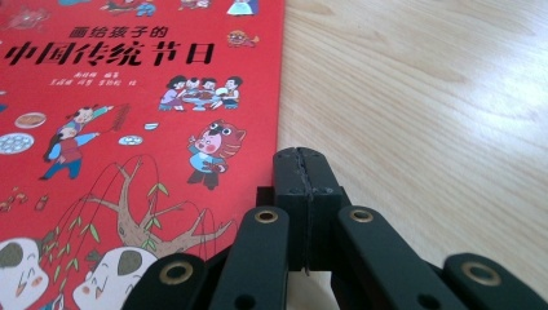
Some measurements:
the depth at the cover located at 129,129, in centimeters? About 12.0 centimeters
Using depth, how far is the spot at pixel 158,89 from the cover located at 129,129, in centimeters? About 2.4 centimeters
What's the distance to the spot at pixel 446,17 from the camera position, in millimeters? About 167 millimeters
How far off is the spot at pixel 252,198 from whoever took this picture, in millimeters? About 90 millimeters
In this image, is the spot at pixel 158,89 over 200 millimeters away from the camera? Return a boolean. False
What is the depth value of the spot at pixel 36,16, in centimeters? About 16.4 centimeters
